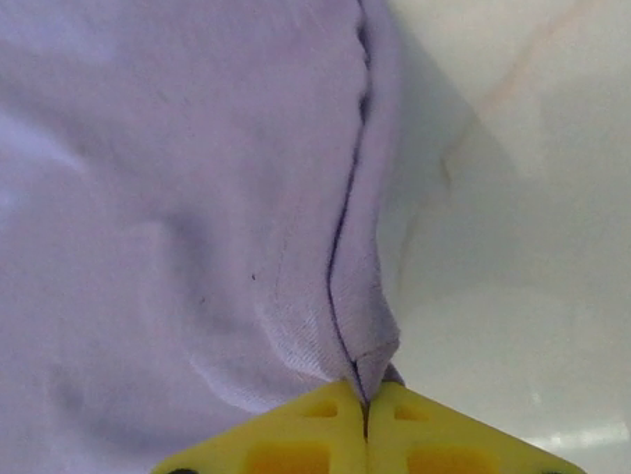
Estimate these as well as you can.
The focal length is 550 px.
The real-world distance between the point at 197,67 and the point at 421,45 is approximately 0.084 m.
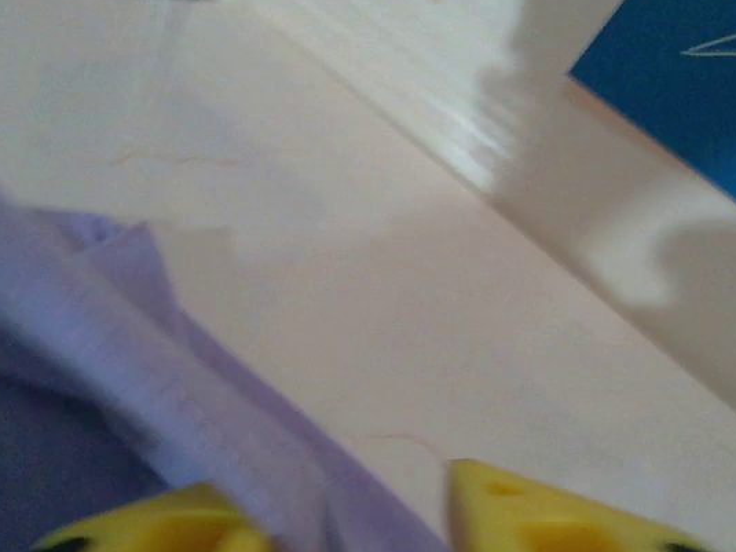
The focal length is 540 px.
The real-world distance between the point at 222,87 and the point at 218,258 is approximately 0.190 m.
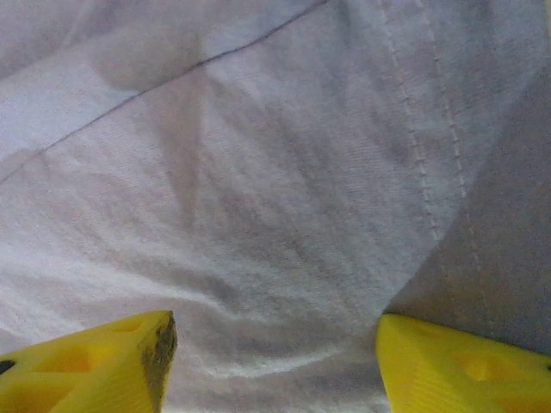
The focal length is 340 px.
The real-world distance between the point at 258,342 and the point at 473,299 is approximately 0.066 m.
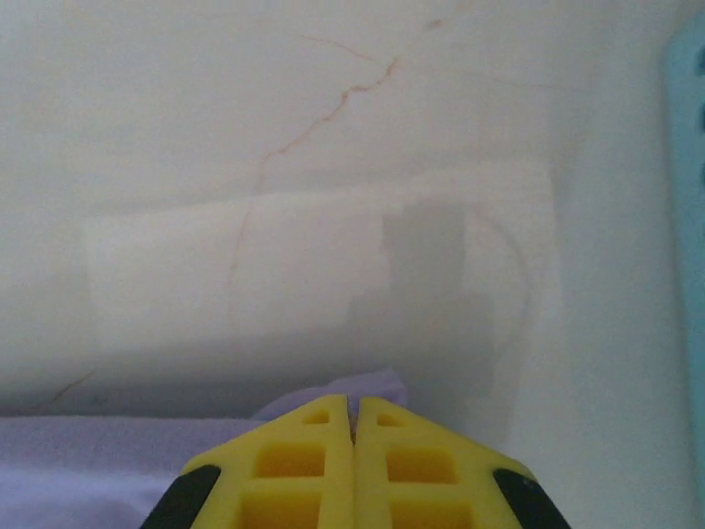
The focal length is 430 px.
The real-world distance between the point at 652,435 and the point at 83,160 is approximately 0.229 m.
